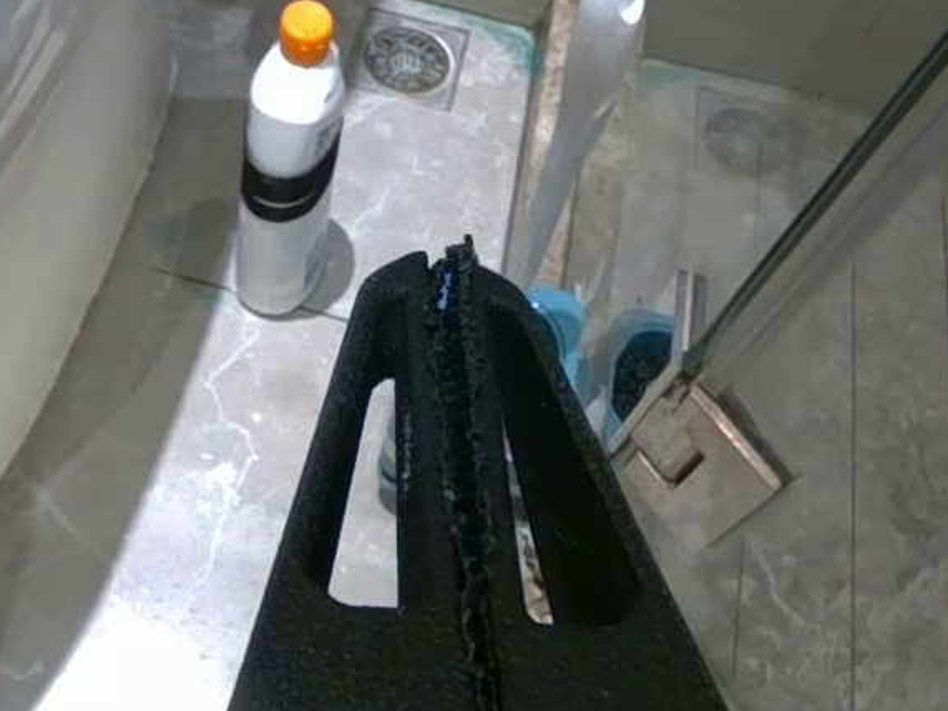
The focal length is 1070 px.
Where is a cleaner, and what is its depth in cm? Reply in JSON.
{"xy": [296, 90], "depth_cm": 63.2}
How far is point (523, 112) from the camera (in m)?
0.94
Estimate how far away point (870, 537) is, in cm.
73.8
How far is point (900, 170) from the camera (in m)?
0.33
